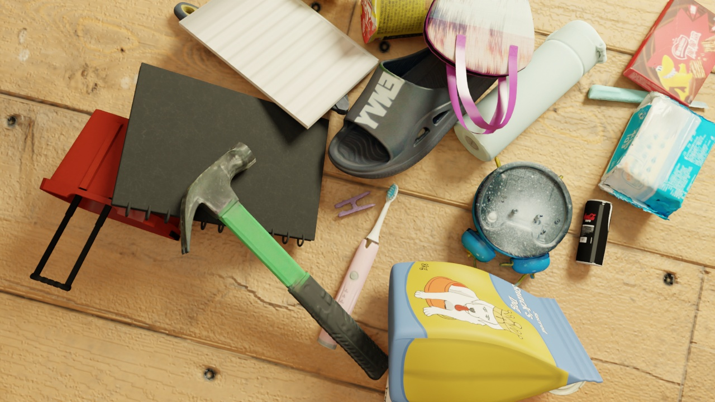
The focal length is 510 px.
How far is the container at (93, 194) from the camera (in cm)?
60.8
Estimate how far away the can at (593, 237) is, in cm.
64.5
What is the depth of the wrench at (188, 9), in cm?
65.7
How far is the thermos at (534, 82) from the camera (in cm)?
64.3
